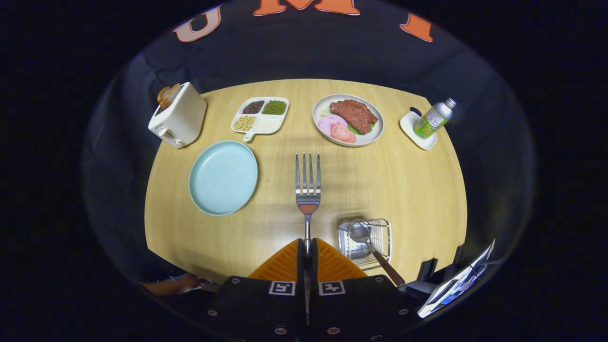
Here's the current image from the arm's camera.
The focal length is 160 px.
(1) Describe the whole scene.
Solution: A gripper with orange fingers holds a fork over a light wooden table, seen through a wide fisheye lens. On the table are a white toaster with bread, a divided dish of seasonings or grains, an empty light blue plate, a plate of meat with garnishes, a bottle on a white stand, and a small wire basket with a utensil resting on it. Dark fabric surrounds the table, with large orange and white letters at the top.
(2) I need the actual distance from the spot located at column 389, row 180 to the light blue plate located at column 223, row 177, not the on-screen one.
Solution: roughly 0.414 m
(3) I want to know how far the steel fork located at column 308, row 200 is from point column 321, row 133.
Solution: Estimated: 0.286 m.
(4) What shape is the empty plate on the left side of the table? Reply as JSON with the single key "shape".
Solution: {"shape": "round"}
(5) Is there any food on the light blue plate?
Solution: No, the light blue plate is empty.
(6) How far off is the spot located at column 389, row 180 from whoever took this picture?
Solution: The camera is 0.349 m from the spot located at column 389, row 180.
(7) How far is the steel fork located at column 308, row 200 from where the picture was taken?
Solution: It's roughly 0.160 m from the lens.
